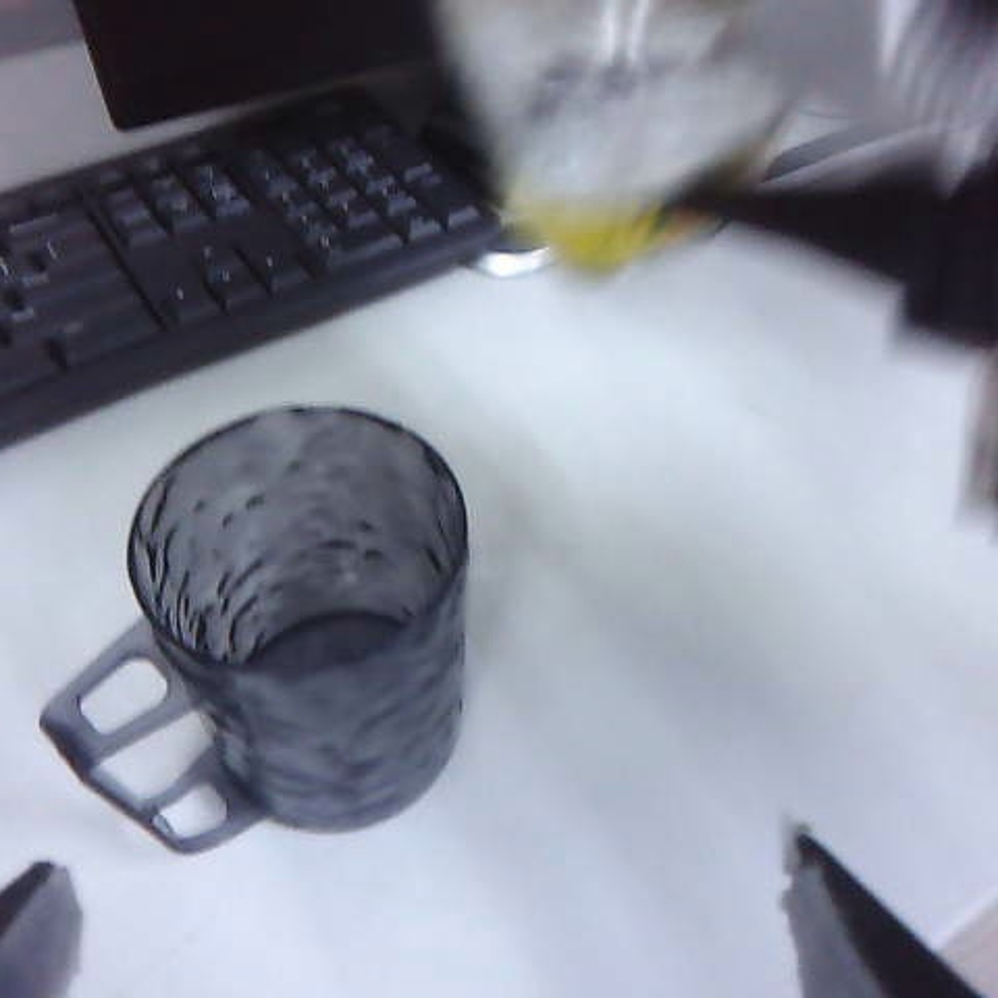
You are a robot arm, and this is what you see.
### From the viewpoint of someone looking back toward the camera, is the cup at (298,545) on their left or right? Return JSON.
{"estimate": "right"}

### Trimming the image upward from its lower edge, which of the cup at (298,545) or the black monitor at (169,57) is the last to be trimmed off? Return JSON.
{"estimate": "the black monitor"}

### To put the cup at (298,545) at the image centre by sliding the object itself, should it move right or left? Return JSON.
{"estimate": "right"}

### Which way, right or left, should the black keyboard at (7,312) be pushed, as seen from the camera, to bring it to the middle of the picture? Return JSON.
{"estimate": "right"}

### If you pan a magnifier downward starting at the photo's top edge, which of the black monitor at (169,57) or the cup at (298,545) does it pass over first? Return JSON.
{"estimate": "the black monitor"}

